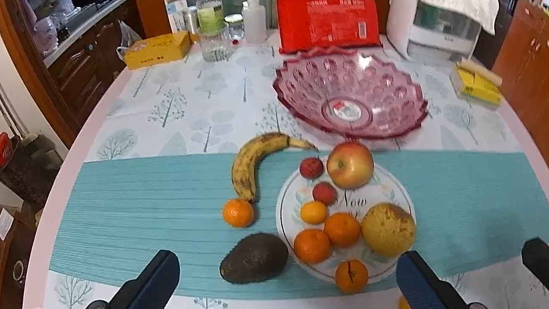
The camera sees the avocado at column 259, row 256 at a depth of 26.9 cm.
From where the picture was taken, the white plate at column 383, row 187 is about 37.7 cm away.
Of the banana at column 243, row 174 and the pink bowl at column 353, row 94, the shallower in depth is the banana.
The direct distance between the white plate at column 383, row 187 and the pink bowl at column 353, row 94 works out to 22.3 cm.
